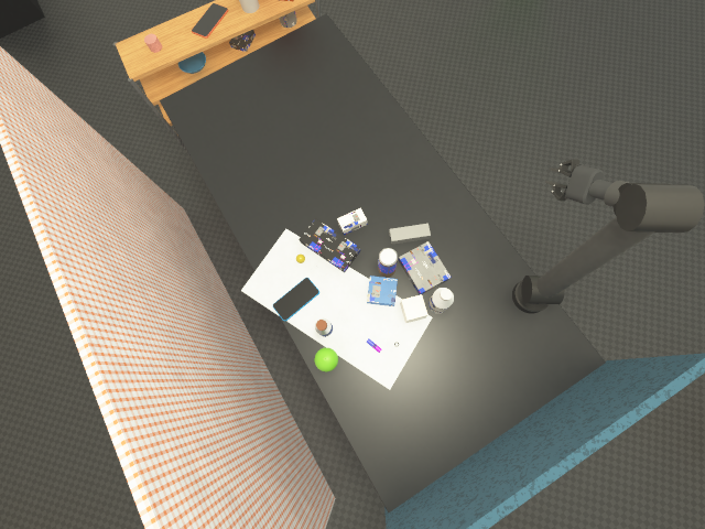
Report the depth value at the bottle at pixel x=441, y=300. around 1031mm
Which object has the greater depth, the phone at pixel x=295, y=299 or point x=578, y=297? point x=578, y=297
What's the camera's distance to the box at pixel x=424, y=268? around 1147mm
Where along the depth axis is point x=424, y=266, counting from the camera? around 1149mm
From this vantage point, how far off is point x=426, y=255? around 1158mm
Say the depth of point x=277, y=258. around 1221mm
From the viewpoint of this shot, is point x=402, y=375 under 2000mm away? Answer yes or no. yes
